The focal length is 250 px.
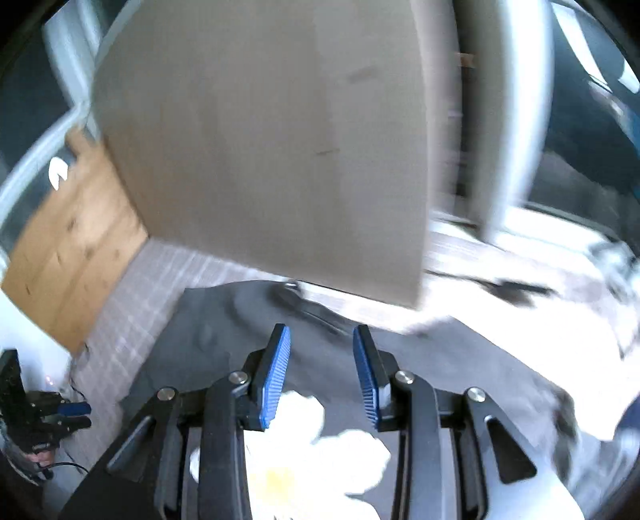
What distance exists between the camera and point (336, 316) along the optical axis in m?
0.239

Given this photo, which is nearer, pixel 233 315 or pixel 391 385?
pixel 391 385

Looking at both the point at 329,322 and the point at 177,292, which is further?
the point at 177,292

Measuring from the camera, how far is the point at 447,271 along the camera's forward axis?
24.2cm

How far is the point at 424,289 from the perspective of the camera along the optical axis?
0.741 feet

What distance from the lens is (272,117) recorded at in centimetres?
16.5

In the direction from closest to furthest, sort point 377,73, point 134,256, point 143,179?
point 377,73 < point 143,179 < point 134,256

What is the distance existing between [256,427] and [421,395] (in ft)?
0.167

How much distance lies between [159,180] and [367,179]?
31.4 centimetres

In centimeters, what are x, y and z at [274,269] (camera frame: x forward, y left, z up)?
(30.2, 5.6, -0.5)

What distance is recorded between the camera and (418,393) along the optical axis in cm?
6.4

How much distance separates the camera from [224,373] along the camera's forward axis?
23.1 centimetres

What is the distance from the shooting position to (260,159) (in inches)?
7.81

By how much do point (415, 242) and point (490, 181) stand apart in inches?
5.00

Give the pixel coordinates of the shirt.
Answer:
(223, 328)

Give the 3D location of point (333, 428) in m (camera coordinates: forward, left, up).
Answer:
(0.177, -0.011, -0.139)

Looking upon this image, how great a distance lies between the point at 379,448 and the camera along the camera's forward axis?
0.157 metres

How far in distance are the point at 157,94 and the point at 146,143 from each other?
0.094 metres
